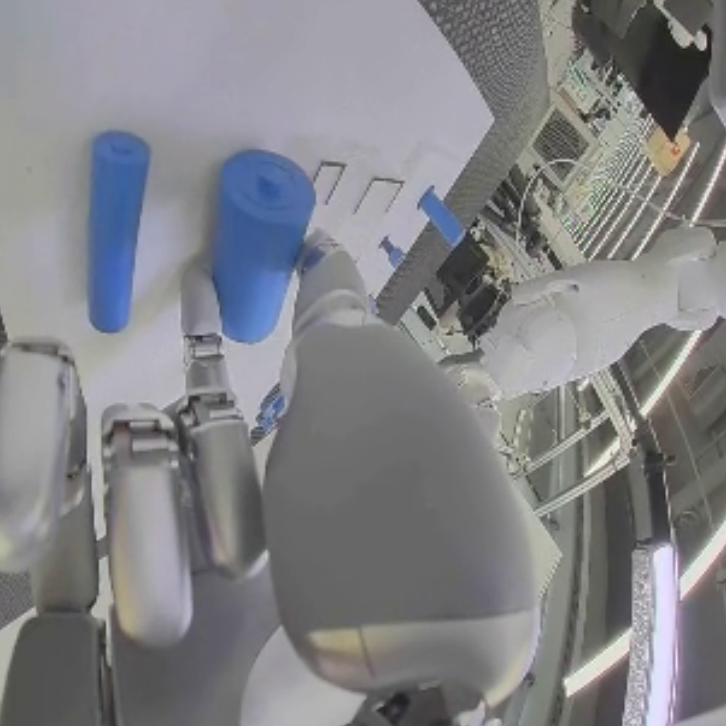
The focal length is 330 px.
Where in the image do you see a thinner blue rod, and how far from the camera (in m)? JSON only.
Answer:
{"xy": [116, 227], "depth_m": 0.060}

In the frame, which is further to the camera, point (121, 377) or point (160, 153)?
point (121, 377)

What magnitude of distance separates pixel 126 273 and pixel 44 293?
0.102ft

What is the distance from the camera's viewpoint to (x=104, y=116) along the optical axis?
0.175ft

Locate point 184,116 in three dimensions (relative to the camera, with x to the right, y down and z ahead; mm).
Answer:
(-47, -57, 72)

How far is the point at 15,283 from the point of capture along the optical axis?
2.13 inches

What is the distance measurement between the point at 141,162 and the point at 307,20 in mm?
67

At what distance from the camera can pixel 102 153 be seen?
0.050m

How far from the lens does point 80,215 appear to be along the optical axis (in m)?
0.063

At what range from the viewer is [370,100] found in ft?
0.439

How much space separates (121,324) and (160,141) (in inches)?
1.83

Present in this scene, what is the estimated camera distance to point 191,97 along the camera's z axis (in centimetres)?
7.0

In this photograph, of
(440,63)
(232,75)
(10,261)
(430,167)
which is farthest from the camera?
(430,167)

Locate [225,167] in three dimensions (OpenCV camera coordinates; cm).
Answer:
(-4.2, -5.2, 9.2)

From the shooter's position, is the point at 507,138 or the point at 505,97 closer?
the point at 505,97

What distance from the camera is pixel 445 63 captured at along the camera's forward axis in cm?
16.2

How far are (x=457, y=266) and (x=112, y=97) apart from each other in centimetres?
208.4

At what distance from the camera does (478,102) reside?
0.244m
